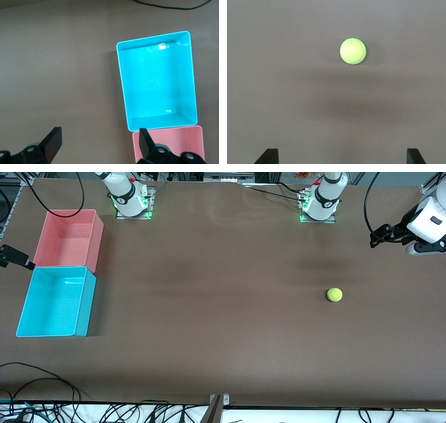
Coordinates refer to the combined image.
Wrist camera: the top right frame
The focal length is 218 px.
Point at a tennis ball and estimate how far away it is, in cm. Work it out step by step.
Location: (353, 51)
Edges: (339, 51), (366, 51)
Apparent size = 366 - 339 = 27 px
Physical size: about 6.5 cm
Distance from the camera = focal length * physical size / apparent size = 218 * 6.5 / 27 = 52.5 cm
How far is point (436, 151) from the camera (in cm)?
62.7
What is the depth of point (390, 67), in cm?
58.2
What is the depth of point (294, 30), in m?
0.58
